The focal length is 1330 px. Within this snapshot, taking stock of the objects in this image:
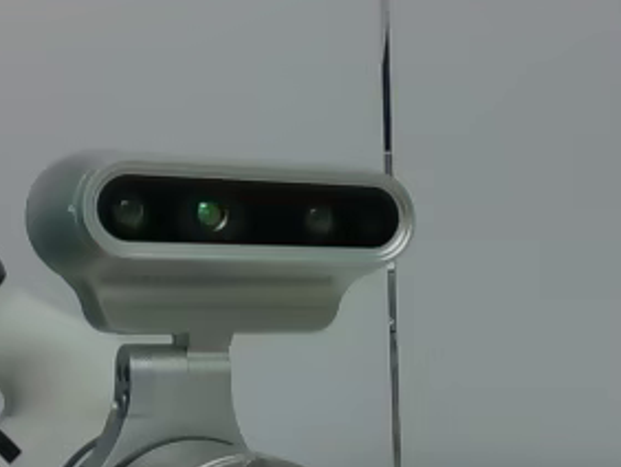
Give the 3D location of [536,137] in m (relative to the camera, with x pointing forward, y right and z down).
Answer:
(0.775, 0.131, -0.055)

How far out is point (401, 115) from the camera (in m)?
0.774

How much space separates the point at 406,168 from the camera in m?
0.779

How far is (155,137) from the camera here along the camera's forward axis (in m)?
0.776

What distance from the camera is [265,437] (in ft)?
2.625

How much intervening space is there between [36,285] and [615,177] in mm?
344

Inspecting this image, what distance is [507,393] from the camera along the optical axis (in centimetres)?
80.0

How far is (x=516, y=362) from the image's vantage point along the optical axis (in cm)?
79.7

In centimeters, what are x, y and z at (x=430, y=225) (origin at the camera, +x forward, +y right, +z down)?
(78.3, 7.1, -0.5)

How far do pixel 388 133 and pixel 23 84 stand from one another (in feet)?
0.688

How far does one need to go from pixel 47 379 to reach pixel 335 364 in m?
0.359

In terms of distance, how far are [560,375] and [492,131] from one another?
154mm

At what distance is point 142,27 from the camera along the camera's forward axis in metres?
0.766

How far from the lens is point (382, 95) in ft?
2.535

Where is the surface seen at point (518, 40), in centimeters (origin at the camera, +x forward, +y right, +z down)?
(76.9, 11.9, -11.0)

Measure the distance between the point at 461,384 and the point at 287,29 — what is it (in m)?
0.234

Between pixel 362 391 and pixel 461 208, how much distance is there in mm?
125

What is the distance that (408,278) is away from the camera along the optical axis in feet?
2.585
